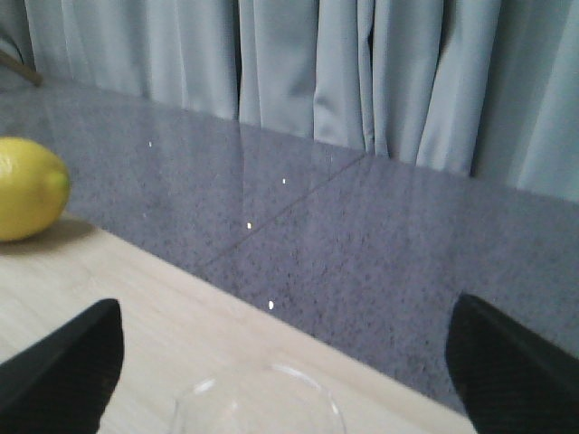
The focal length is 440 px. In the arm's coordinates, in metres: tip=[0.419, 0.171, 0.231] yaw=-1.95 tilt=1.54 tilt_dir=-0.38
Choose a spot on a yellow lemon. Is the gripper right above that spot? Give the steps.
Yellow lemon: at (34, 181)
Spot straight below the gripper: below the image
Error right in the image ≈ -0.158 m
Error up in the image ≈ 0.170 m
Image right, in the arm's axes = (cos(yaw), sin(yaw)) = (cos(-1.95), sin(-1.95)) = (-0.370, -0.929)
Image up, in the arm's axes = (-sin(yaw), cos(yaw)) = (0.929, -0.370)
Move = error right × image right + error up × image up = -0.158 × (-0.370, -0.929) + 0.170 × (0.929, -0.370) = (0.216, 0.084) m
Goal = tip + move = (0.419, 0.171) + (0.216, 0.084) = (0.635, 0.255) m
Distance to move = √(0.216² + 0.084²) = 0.232 m
Lined up (within 0.02 m)? 0.232 ≥ 0.02, so no
